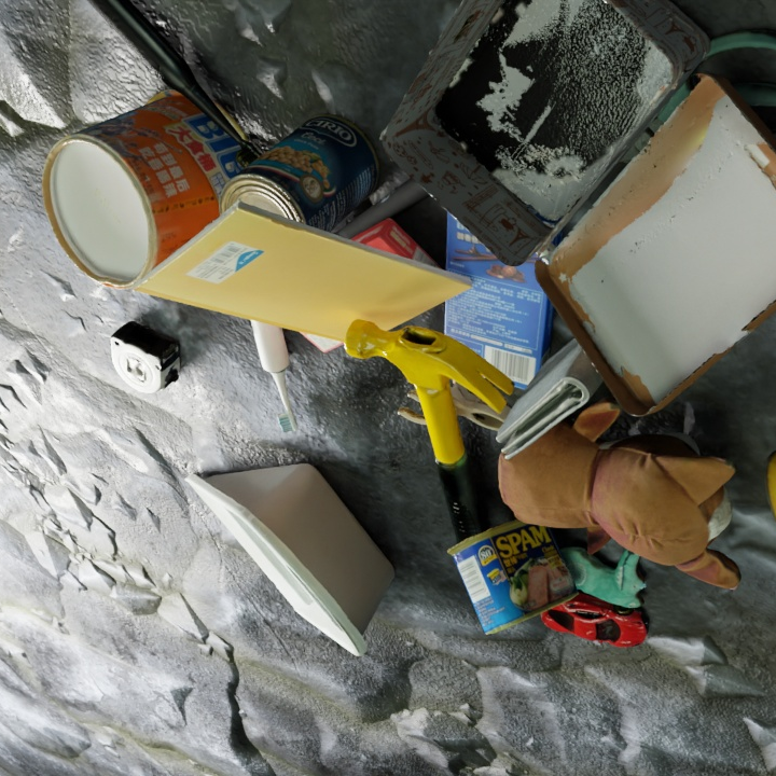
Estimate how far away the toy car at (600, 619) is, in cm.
95.7
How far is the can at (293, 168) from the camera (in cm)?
73.7
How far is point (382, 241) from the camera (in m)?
0.808
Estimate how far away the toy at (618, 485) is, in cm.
77.6
